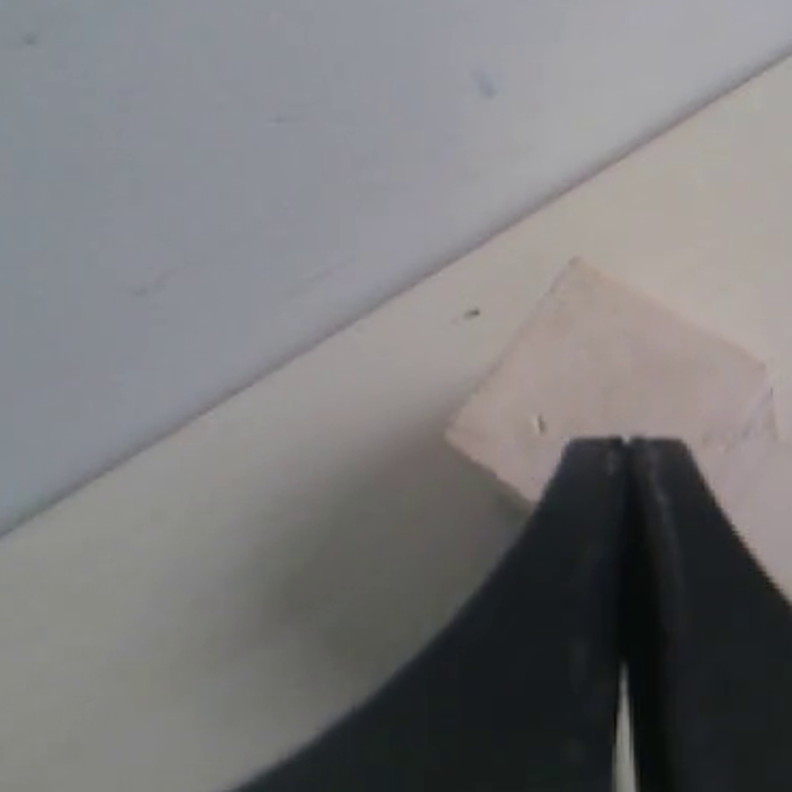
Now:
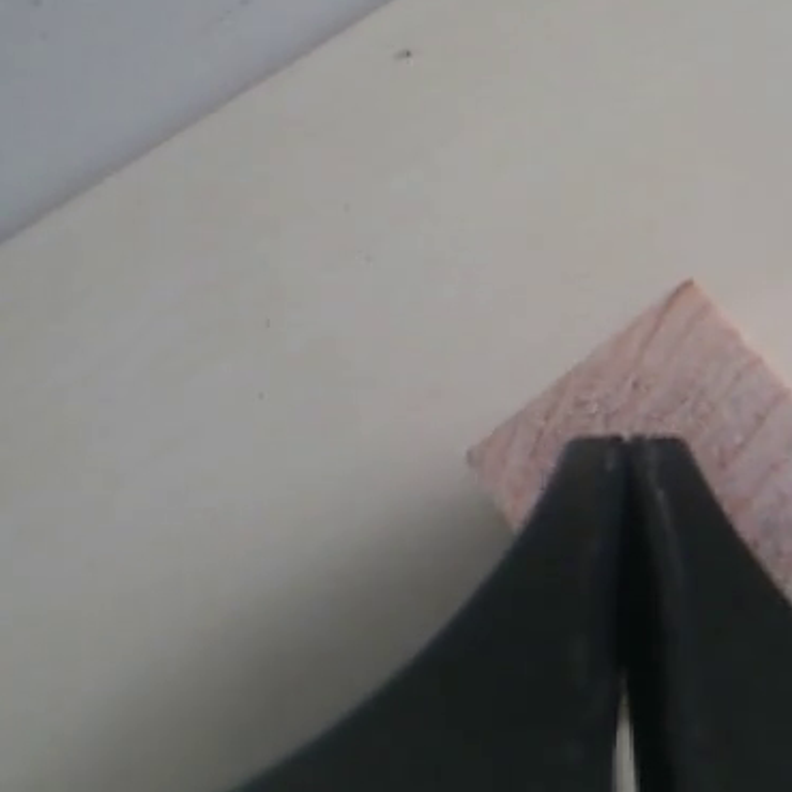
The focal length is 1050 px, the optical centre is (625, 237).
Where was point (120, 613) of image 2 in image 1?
out of view
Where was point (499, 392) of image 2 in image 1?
hidden
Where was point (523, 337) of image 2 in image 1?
hidden
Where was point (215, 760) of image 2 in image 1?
out of view
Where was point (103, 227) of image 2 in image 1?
[195, 479]
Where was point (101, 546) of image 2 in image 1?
out of view
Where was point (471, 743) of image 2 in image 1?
on the gripper
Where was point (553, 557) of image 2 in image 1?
on the gripper
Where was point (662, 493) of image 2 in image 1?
on the gripper
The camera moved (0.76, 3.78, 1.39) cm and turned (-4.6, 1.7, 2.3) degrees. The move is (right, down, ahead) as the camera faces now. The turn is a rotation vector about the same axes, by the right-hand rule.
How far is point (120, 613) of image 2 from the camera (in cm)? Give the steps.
In image 1: out of view, so can't triangulate
Depth ≈ 17.5 cm
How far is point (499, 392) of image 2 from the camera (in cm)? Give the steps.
In image 1: hidden, so can't triangulate
Depth ≈ 18.3 cm
